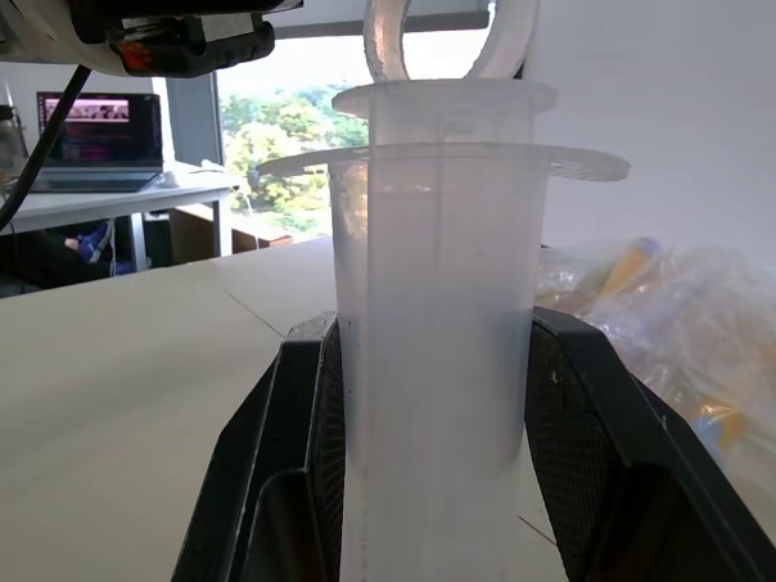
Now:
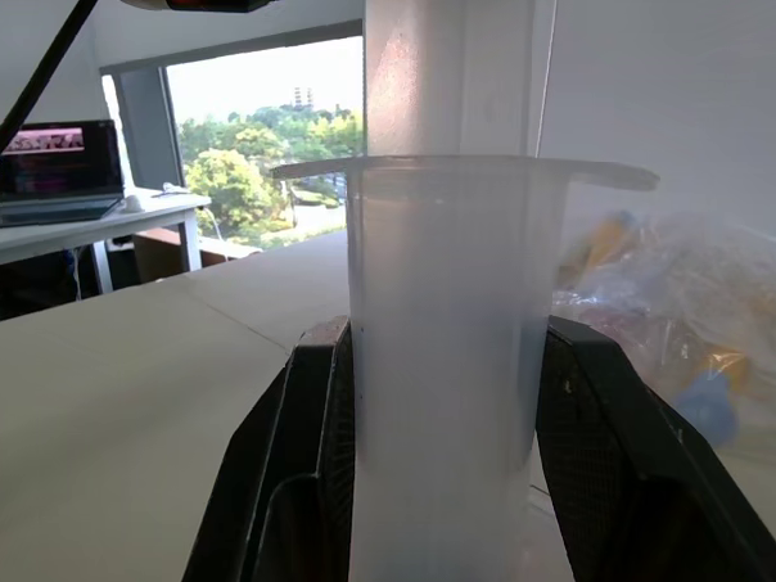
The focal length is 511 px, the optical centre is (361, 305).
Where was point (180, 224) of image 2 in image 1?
[214, 201]
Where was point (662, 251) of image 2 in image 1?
[676, 288]
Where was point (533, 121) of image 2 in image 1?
moved
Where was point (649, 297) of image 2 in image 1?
[654, 337]
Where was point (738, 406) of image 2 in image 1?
[724, 460]
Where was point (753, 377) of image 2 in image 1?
[744, 432]
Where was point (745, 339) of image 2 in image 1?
[745, 391]
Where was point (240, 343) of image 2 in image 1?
[254, 338]
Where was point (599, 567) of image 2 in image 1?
on the gripper
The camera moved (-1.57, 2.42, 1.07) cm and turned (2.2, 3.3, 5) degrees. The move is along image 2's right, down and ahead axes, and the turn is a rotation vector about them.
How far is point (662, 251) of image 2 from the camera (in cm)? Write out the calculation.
In image 1: (676, 288)
Lens distortion: small
Without the rotation = (676, 288) rotated by (-2.2, -3.3, -5) degrees = (635, 283)
Shift in y = 283 - 251 = 32 px
Pixels from centre = 283 - 305 = -22 px
Depth = (focal length * move down - pixels from centre * move ahead) / shift = (511 * 2.42 - (-22) * 1.07) / 32 = (1236.62 - (-23.54)) / 32 = 1260.16 / 32 = 39.4 cm
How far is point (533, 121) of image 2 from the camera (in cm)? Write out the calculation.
In image 1: it moved, so can't triangulate
Depth: about 7.9 cm
